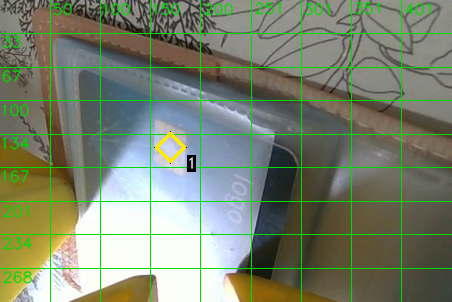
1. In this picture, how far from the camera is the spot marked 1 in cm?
9.2 centimetres
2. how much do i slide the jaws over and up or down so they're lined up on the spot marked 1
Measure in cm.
left: 0.5 centimetres, then up: 3.0 centimetres
